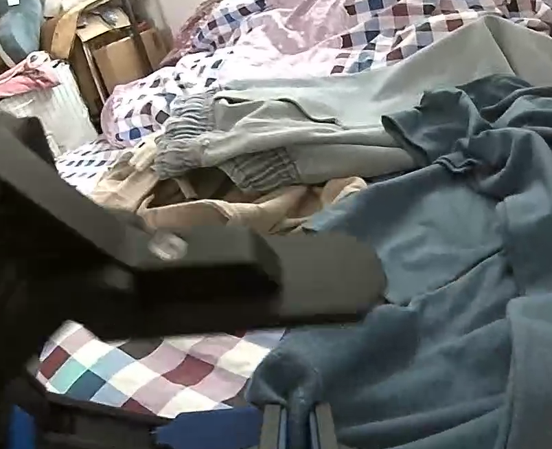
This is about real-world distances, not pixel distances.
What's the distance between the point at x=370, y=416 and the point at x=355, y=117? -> 34 centimetres.
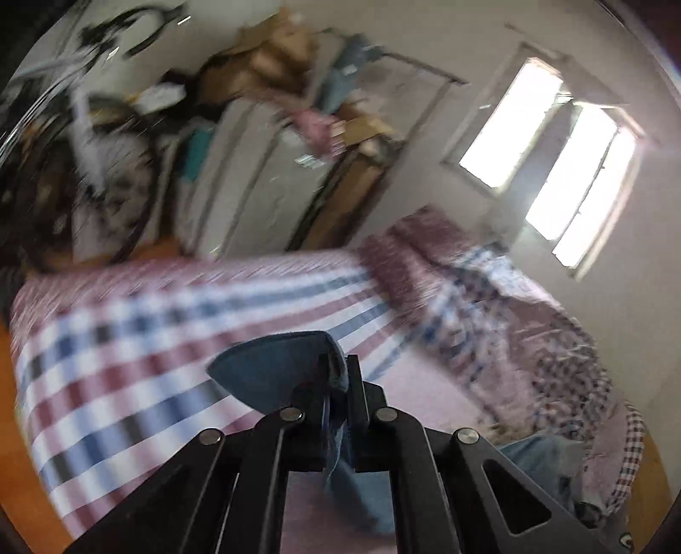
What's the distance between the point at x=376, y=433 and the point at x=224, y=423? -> 20 centimetres.
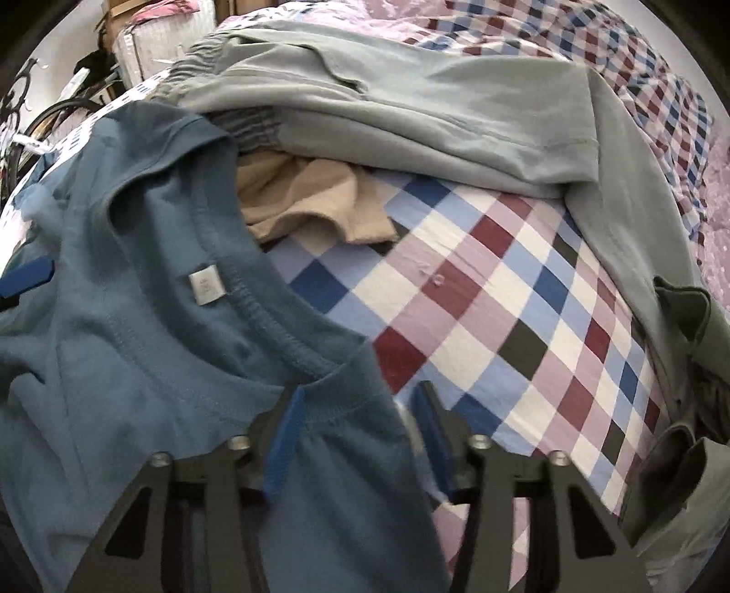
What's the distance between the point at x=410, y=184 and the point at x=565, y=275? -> 12 centimetres.
